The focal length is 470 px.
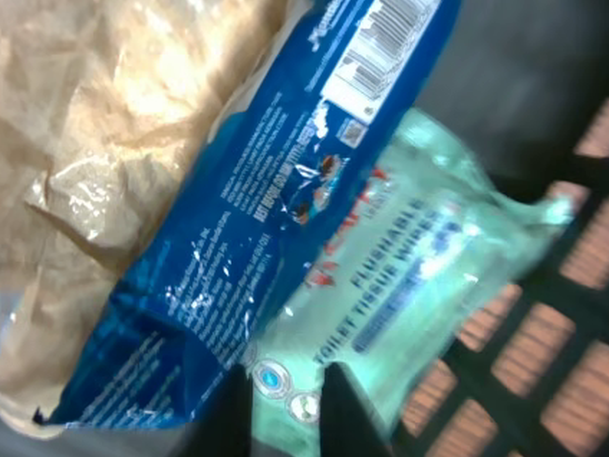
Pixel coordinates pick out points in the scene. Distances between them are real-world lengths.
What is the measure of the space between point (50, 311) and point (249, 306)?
0.208 feet

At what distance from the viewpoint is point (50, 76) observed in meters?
0.126

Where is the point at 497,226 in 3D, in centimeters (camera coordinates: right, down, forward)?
(5.9, -0.1, 14.7)

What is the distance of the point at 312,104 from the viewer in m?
0.125

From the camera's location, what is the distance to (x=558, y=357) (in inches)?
5.42

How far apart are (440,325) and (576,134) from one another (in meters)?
0.082

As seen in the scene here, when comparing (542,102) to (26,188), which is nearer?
(26,188)

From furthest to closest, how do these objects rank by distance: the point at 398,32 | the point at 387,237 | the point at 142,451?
the point at 142,451, the point at 387,237, the point at 398,32

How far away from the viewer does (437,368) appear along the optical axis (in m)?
0.164

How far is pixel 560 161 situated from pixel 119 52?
149 millimetres

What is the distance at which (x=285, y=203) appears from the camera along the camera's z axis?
5.16 inches

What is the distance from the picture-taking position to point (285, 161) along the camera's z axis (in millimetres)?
128

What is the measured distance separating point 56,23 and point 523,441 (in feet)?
0.574

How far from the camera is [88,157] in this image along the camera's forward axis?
13.9cm

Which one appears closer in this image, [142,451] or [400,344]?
[400,344]

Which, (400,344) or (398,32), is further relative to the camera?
(400,344)

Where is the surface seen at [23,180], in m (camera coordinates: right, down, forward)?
(-0.081, -0.014, 0.130)

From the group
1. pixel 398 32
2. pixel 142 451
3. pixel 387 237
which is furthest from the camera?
pixel 142 451

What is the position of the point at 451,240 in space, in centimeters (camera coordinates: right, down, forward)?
(4.5, 0.4, 14.6)

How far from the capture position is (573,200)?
6.06 inches

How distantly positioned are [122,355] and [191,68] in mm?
89

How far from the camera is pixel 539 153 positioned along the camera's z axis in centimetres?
16.7

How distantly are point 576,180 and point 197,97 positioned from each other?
4.96 inches
